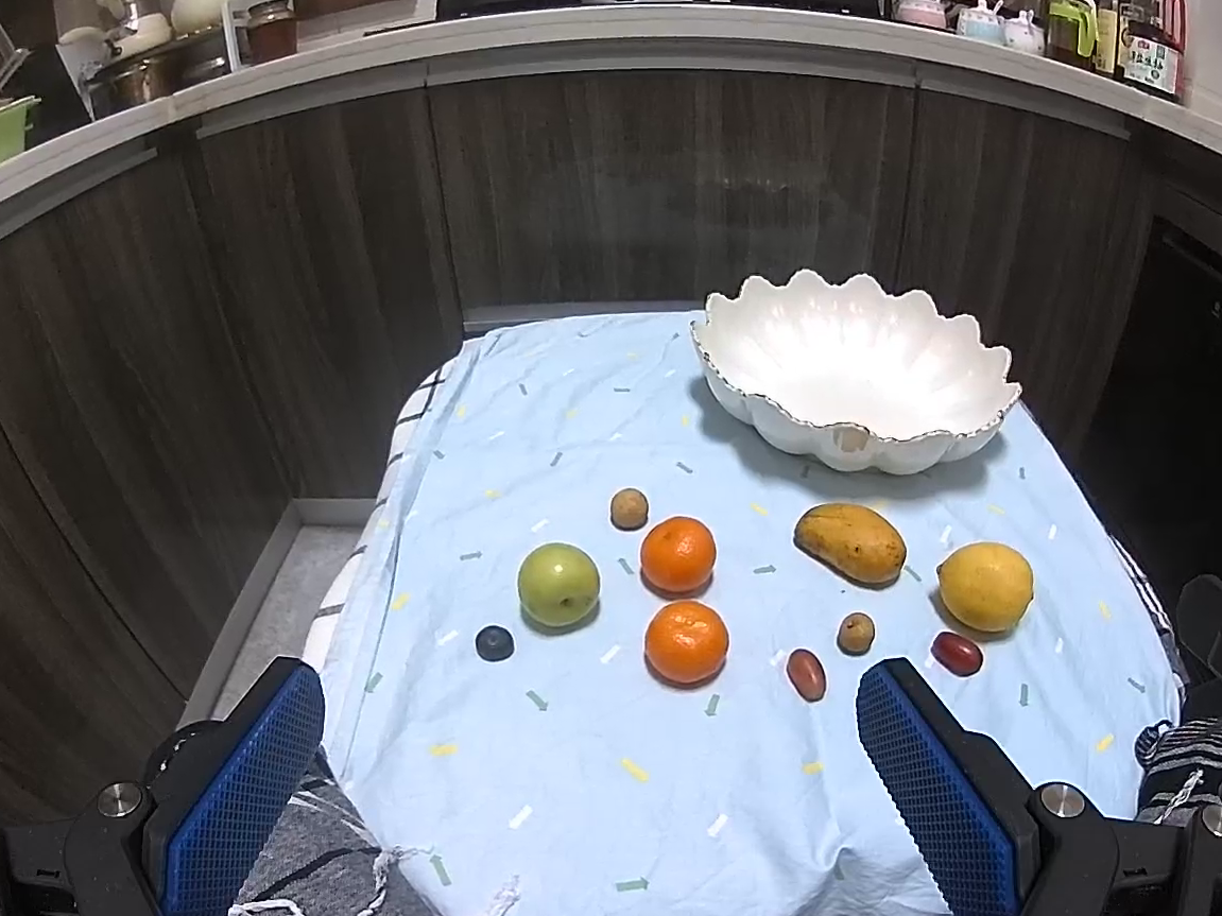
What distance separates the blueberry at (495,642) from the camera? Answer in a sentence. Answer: The z-distance from the camera to the blueberry at (495,642) is 364 mm.
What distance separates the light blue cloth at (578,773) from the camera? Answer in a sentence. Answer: The z-distance from the camera to the light blue cloth at (578,773) is 305 mm.
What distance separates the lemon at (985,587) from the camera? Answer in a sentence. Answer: The z-distance from the camera to the lemon at (985,587) is 327 mm.
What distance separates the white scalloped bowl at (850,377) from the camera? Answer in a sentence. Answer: The z-distance from the camera to the white scalloped bowl at (850,377) is 580 mm.
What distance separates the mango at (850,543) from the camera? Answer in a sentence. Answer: The z-distance from the camera to the mango at (850,543) is 384 mm.
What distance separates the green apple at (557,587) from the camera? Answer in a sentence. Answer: The z-distance from the camera to the green apple at (557,587) is 362 mm.
